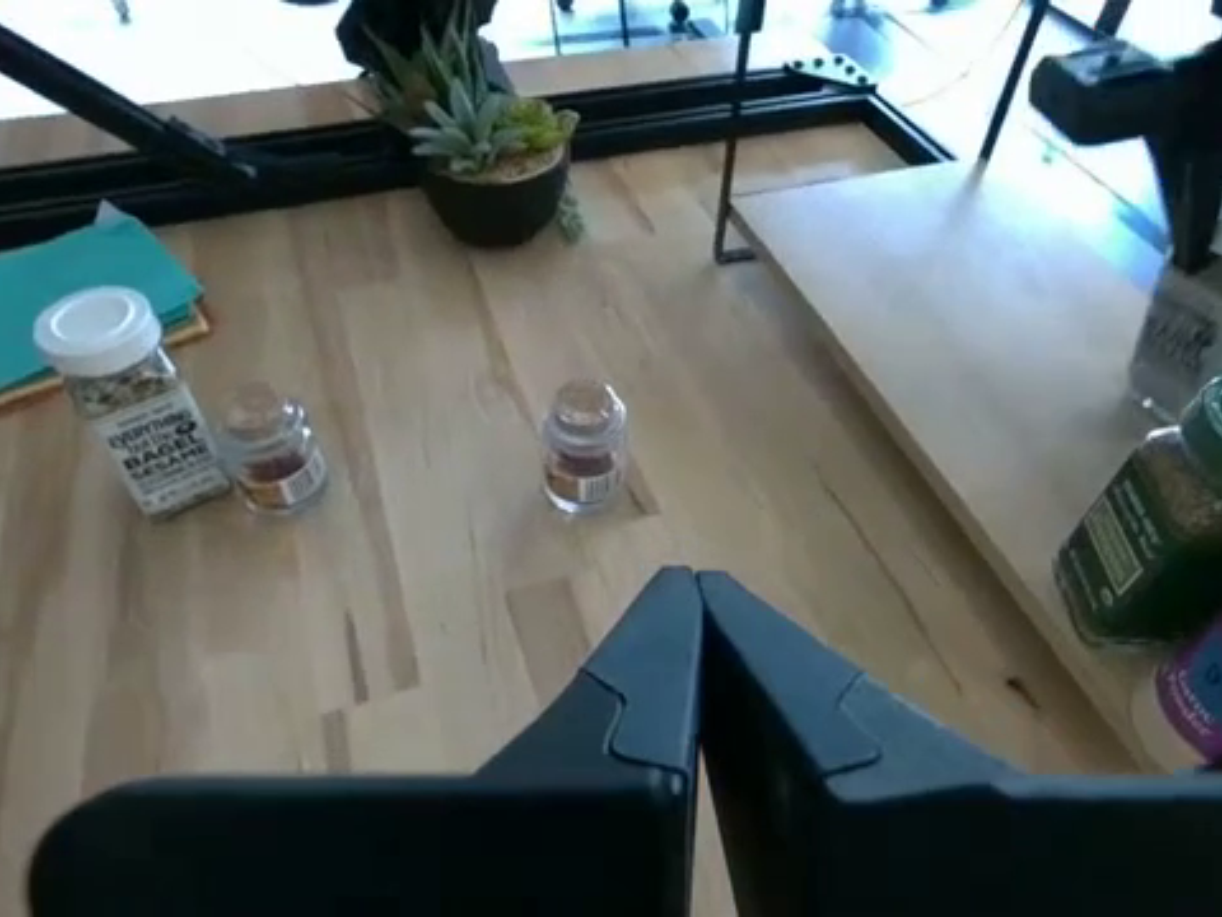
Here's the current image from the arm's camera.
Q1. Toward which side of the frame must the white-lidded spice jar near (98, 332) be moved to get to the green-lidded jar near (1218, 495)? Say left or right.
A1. Right

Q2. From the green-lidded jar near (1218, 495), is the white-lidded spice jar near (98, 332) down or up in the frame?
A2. Up

